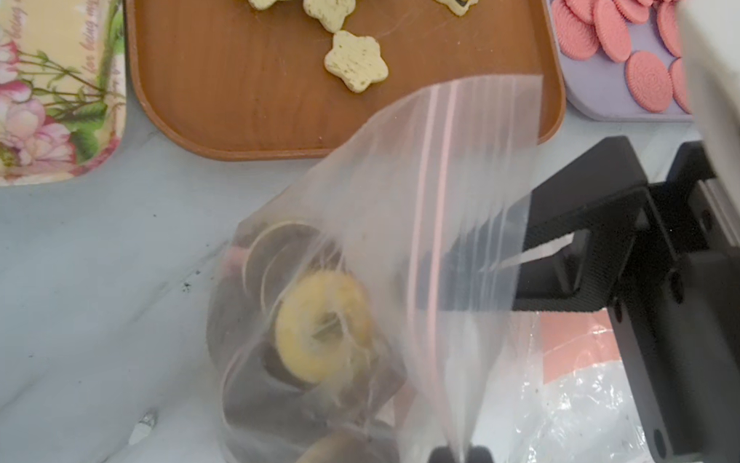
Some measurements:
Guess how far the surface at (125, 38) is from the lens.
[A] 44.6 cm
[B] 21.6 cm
B

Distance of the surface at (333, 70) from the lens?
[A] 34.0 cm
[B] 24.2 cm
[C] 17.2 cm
B

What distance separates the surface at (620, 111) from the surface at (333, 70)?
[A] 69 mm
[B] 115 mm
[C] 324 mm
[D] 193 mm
D

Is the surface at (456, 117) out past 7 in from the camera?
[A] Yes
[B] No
B

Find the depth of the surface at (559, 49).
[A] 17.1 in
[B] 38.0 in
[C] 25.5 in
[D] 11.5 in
D

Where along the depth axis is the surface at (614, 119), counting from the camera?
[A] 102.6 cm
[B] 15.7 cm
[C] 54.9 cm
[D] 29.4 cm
D

